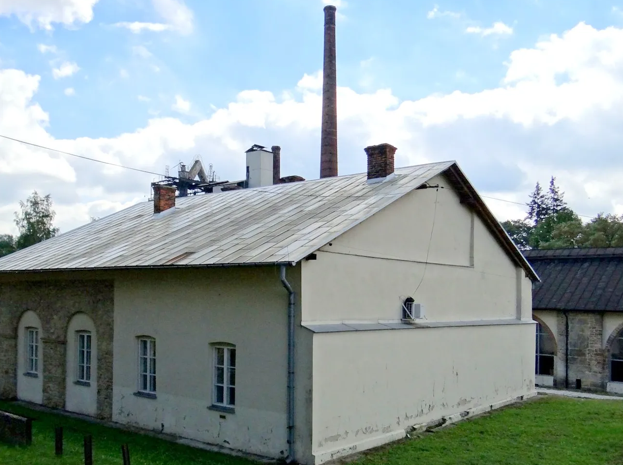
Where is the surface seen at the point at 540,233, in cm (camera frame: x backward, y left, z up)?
(-5913, -2054, -11)

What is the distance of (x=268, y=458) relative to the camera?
37.6 feet

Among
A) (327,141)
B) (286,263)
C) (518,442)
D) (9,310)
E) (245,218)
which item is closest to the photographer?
(286,263)

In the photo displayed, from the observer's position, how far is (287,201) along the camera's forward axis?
52.1 feet

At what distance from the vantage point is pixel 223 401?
41.4 feet

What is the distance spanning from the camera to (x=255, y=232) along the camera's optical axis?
44.4ft

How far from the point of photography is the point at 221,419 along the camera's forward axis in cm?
1244

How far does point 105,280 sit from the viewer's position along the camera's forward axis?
15479mm

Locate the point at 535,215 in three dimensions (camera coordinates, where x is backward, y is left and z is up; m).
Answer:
(-71.41, -24.19, 1.86)

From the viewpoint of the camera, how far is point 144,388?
14397mm

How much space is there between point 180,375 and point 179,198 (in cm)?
912

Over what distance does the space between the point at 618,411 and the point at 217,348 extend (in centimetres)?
1011

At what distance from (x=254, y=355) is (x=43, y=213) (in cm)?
4634

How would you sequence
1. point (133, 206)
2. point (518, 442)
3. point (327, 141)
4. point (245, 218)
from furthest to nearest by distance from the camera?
point (327, 141)
point (133, 206)
point (245, 218)
point (518, 442)

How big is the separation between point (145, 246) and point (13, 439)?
5173 millimetres

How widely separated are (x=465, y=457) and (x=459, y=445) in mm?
862

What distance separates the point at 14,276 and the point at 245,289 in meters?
9.54

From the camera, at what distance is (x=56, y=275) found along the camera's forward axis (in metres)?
17.0

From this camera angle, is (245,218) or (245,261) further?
(245,218)

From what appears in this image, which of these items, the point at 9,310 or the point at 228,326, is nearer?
the point at 228,326

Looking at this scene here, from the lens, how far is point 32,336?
18.2 meters

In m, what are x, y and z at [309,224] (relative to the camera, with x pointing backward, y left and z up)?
(-12.94, 0.05, 0.15)

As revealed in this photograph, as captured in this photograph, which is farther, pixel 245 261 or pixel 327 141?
pixel 327 141
